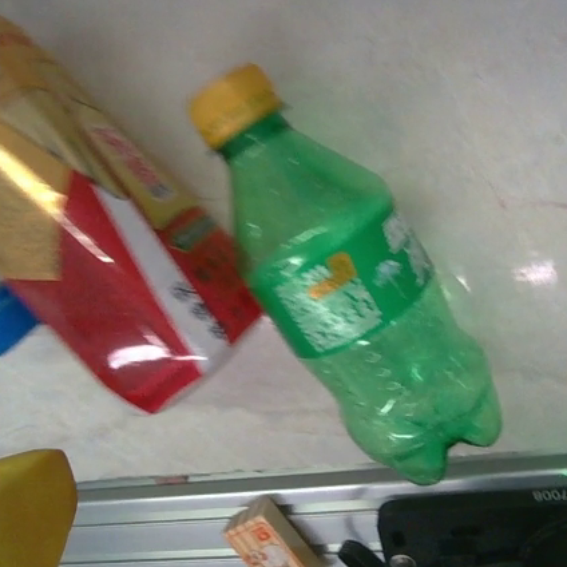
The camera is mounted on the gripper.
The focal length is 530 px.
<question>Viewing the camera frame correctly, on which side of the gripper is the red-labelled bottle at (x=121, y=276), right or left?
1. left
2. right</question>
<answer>1</answer>
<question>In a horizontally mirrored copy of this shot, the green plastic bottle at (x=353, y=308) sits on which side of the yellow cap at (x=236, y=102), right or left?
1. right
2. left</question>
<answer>2</answer>
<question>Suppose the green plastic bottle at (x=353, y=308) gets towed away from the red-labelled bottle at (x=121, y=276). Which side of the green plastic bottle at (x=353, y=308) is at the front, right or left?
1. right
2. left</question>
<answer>1</answer>
